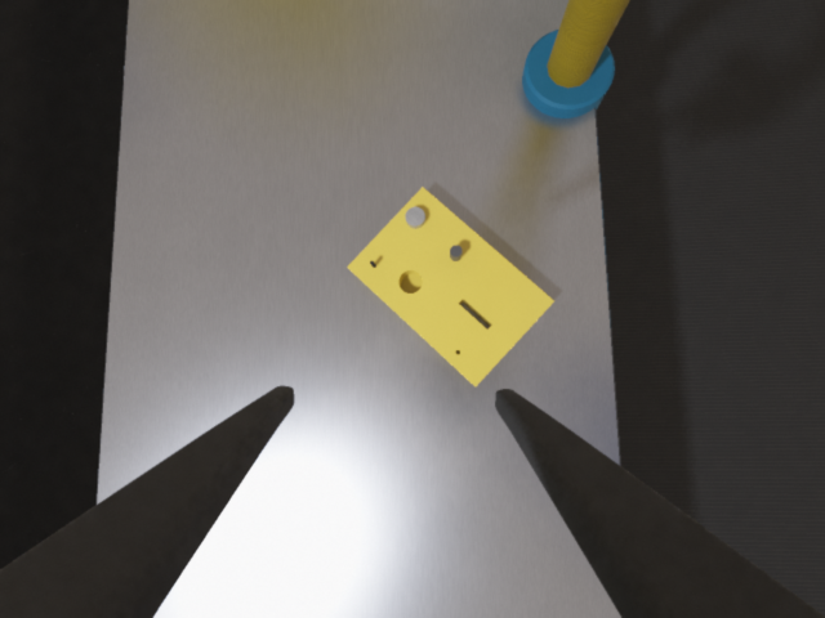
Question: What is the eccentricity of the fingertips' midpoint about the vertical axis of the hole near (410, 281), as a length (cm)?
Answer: 9.3

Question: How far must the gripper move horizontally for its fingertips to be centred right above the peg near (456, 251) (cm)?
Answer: 11.9

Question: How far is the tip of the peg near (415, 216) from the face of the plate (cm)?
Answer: 1.0

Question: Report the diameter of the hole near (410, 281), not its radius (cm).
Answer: 2.3

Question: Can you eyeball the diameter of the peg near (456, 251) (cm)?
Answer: 1.2

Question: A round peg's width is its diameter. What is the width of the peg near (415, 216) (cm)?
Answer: 1.9

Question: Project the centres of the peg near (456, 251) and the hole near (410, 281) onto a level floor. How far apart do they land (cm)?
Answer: 5.1

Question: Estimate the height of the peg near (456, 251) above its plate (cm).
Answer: 1.9

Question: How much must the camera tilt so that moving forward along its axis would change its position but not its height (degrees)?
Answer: 82

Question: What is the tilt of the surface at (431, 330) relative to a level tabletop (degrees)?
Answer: 0

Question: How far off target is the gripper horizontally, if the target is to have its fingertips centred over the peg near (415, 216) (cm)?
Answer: 15.4

